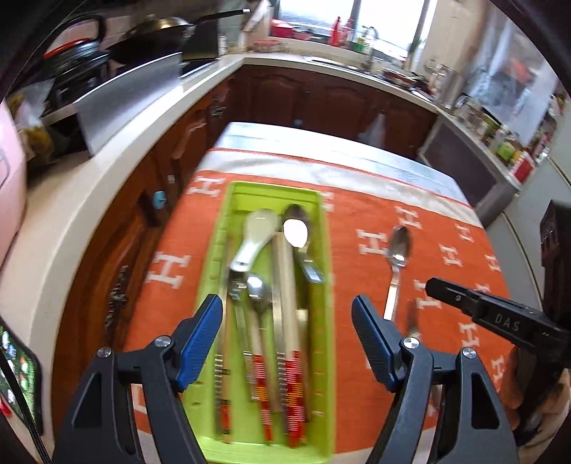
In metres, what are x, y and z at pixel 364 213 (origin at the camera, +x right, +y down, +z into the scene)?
(0.129, -0.047, 0.334)

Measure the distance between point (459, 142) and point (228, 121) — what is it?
109.9 centimetres

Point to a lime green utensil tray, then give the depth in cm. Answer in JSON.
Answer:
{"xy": [323, 357], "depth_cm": 16.9}

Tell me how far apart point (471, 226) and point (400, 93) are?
872mm

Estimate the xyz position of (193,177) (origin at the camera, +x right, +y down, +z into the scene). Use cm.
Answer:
(-14.8, -10.6, 32.9)

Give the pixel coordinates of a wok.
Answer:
(156, 32)

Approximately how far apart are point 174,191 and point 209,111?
31.4 cm

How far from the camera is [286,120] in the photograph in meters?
1.02

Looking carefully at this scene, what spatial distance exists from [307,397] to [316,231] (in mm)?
184

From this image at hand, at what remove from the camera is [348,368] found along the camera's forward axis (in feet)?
0.64

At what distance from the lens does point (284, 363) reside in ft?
0.60

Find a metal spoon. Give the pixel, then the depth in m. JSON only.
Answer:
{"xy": [398, 257], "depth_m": 0.279}

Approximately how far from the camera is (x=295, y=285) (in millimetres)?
238

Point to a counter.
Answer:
(71,199)

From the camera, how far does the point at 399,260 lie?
0.28 metres

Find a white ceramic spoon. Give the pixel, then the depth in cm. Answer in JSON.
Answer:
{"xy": [255, 235], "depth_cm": 26.2}

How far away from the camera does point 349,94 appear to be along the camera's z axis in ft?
2.90

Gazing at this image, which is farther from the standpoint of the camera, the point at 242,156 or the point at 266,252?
the point at 242,156

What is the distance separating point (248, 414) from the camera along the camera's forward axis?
0.15 m

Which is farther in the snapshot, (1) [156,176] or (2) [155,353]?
(1) [156,176]

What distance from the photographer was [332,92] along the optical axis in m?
0.89
